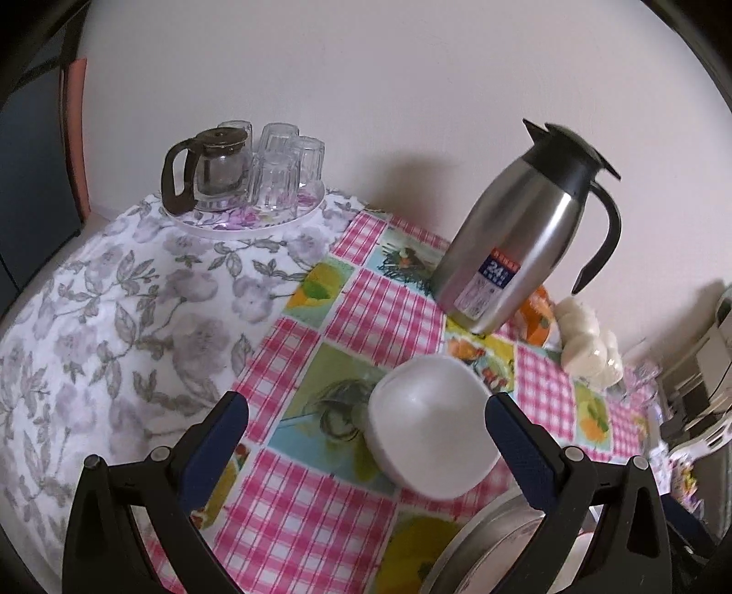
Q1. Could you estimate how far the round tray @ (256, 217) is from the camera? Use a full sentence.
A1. The range from the camera to the round tray @ (256, 217) is 34.2 cm.

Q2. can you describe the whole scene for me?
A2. a black two-fingered gripper is reaching over a table with a floral cloth and a pink checked, fruit-patterned cloth. there's a white bowl in the middle, a metal jug behind it, and a tray with glasses and a small pot at the back. a plain pale wall is behind everything.

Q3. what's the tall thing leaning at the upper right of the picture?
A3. it's a silver metal jug with a black lid and handle.

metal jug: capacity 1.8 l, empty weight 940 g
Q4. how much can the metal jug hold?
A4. 1.8 l

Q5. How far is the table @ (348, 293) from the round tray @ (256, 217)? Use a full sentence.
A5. A string stretched from the table @ (348, 293) to the round tray @ (256, 217) would measure 16.6 cm.

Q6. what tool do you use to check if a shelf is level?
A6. a spirit level

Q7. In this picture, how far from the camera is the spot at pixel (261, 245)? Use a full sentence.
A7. Relative to the camera, the spot at pixel (261, 245) sits at a depth of 33.4 cm.

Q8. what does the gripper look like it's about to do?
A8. probably pick up a dish

